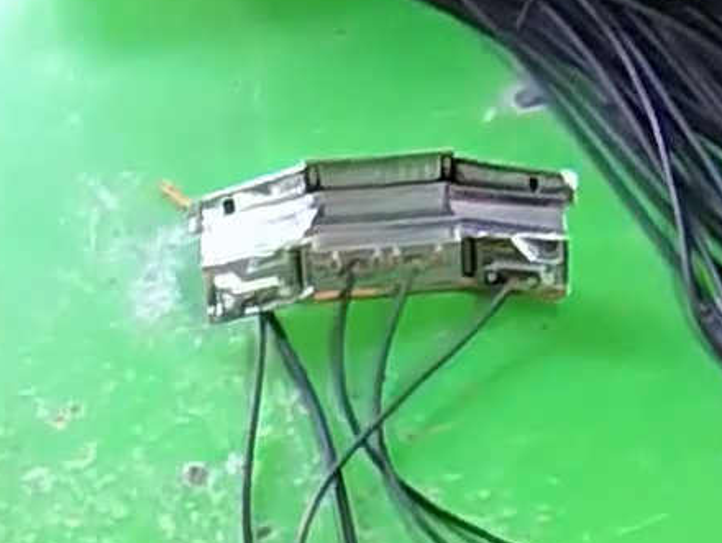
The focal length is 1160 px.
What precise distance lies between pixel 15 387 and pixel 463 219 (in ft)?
0.417

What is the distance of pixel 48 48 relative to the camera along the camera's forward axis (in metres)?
0.387

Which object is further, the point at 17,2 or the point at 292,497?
the point at 17,2

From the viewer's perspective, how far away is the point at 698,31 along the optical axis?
14.12 inches

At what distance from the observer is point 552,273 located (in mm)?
305

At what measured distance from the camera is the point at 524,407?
0.970 feet

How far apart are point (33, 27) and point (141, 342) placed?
0.138 m

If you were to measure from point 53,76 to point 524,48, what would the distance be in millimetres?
153

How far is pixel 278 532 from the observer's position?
0.280 metres

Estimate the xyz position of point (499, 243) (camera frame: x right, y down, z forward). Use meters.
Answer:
(0.037, -0.007, 0.308)

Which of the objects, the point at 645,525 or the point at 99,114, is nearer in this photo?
the point at 645,525

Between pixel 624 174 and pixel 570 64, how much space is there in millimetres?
44

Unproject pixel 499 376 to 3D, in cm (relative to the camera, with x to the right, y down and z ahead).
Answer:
(3.6, 2.7, 30.1)

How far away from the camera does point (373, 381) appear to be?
0.992 feet

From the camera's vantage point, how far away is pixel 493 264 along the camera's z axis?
30.9cm

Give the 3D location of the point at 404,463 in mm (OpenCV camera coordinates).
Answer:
(11, 47, 287)

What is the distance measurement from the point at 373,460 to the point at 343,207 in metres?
0.072

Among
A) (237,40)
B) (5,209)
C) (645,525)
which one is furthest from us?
(237,40)

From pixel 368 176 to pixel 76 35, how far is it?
0.443ft

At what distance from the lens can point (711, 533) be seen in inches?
10.76

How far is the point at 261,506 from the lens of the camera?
0.284 metres

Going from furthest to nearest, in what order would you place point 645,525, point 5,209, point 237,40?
point 237,40, point 5,209, point 645,525

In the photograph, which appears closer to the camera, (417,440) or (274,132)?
(417,440)
